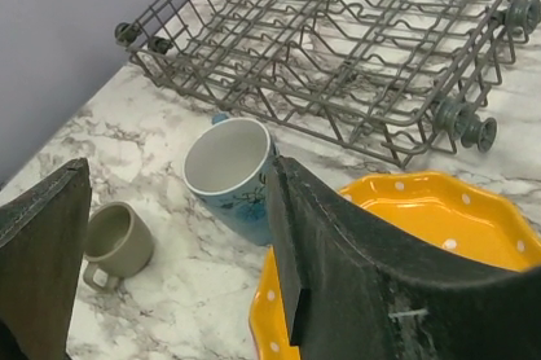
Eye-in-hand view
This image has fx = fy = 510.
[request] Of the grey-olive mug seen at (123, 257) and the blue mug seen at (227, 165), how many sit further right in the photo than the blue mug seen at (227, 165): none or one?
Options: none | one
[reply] none
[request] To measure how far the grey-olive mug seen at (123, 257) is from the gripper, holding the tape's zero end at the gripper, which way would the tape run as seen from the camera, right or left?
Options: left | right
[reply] left
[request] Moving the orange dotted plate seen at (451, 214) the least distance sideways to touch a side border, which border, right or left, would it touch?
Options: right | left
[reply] right
